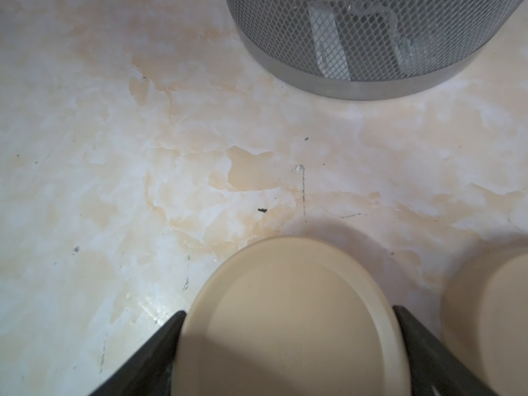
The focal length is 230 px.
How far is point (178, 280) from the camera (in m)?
0.131
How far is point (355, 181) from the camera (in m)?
0.143
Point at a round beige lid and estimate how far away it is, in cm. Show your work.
Pixel: (292, 332)
Opposite edges: (185, 320), (396, 320)
Span in pixels = 396 - 185 = 211 px
Physical span ≈ 7.1 cm
Depth = focal length * physical span / span in pixels = 230 * 7.1 / 211 = 7.7 cm
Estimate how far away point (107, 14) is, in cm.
21.1
